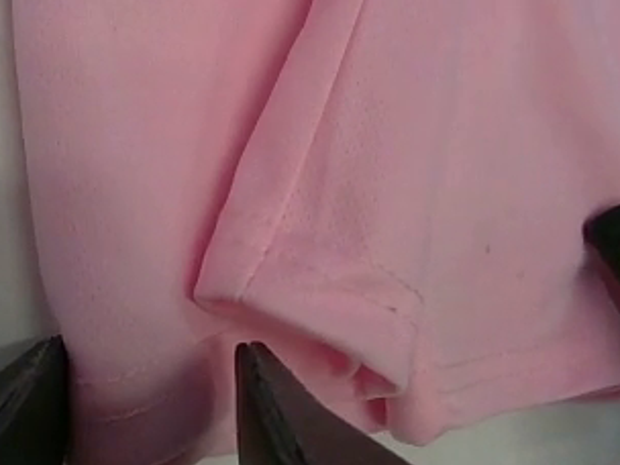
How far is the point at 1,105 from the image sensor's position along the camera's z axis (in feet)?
0.444

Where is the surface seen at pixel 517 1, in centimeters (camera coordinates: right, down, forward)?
(5.3, -6.0, 22.1)

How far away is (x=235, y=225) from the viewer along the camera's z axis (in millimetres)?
158

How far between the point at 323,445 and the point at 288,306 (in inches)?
2.60

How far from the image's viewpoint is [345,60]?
0.174 meters

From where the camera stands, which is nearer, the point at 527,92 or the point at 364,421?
the point at 364,421

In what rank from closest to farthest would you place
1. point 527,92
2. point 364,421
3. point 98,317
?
point 98,317 → point 364,421 → point 527,92

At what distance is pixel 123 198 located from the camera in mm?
144

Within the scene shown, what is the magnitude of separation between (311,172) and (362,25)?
35 millimetres

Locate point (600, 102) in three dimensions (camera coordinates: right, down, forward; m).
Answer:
(0.081, -0.037, 0.245)

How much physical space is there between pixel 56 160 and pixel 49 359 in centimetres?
3.5

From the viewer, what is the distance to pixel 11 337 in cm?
14.0

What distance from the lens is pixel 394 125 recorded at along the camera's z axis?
0.183 m

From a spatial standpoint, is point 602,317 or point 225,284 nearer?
point 225,284

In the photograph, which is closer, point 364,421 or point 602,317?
point 364,421

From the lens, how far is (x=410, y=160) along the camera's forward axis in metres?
0.187

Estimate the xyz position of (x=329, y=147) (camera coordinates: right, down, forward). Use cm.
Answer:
(0.4, -1.8, 17.1)

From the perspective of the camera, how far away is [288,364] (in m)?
0.168

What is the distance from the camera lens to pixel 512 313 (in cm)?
23.0

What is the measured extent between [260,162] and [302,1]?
0.038 metres

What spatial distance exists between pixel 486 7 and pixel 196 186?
99 mm

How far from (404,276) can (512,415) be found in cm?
9.0

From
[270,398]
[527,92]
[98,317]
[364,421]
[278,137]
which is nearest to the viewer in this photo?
[270,398]
